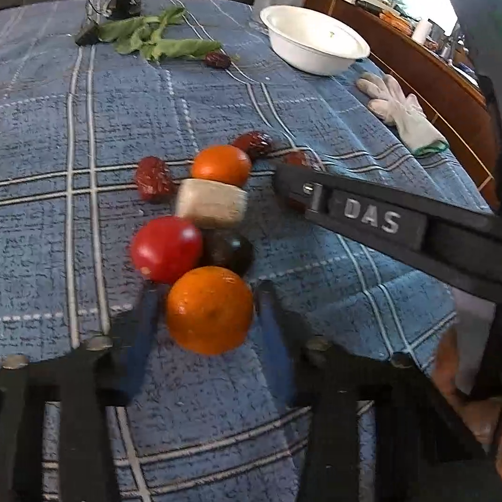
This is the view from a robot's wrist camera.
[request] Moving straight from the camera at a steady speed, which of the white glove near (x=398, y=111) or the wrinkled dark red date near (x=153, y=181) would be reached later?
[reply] the white glove
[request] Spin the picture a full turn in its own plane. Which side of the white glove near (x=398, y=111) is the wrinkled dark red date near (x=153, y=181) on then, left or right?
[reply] left
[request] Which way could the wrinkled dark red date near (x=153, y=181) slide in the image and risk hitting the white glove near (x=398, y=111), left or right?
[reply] right
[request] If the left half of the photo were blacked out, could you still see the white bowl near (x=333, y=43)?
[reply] yes
